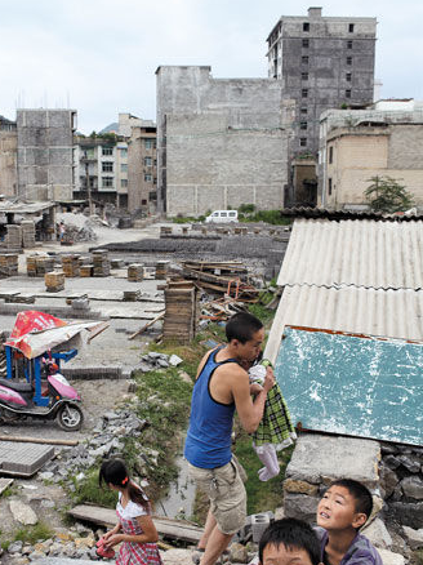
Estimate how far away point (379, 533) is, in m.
5.387
